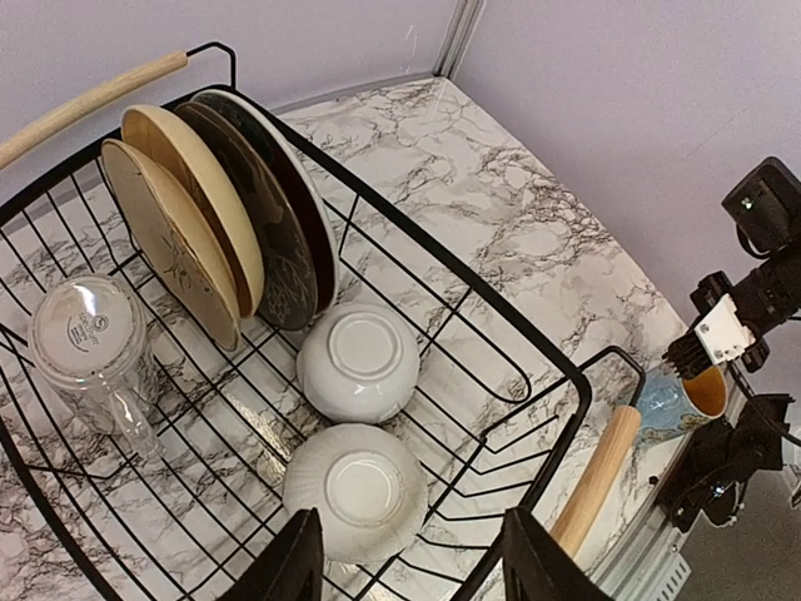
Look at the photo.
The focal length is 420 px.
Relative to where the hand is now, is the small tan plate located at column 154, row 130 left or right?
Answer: left
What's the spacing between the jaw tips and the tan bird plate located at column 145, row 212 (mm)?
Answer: 352 mm
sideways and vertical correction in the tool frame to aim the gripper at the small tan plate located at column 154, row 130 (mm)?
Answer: 167 mm to the left, 101 mm up
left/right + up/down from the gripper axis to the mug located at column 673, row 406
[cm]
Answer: 26.3 cm to the right, 14.7 cm down
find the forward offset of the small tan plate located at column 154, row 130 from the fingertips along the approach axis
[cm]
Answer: 18.9 cm
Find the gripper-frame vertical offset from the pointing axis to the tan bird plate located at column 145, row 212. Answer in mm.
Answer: 36 mm up
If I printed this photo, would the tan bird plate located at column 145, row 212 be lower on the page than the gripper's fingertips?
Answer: no
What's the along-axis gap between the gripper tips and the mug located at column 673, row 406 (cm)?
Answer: 22.6 cm
